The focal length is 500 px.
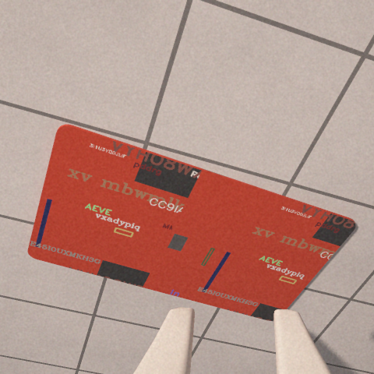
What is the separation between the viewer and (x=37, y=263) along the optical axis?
0.16m

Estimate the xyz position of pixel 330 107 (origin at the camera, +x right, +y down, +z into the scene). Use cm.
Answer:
(3.4, -1.9, 11.7)

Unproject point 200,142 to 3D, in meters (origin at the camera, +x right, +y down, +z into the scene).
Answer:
(0.004, -0.011, 0.127)

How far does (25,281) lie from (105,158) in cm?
6.3

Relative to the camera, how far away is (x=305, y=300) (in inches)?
6.56

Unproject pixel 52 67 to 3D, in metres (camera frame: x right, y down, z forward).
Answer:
(-0.030, -0.027, 0.117)

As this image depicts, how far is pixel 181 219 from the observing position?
14.4 centimetres

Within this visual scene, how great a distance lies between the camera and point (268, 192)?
0.14 m

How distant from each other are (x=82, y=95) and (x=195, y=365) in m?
0.12

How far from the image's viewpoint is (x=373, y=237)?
0.475 feet

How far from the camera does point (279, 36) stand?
0.351 feet

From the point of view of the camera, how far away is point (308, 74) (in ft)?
0.37

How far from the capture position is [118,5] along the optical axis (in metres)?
0.11

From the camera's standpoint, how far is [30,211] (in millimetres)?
148
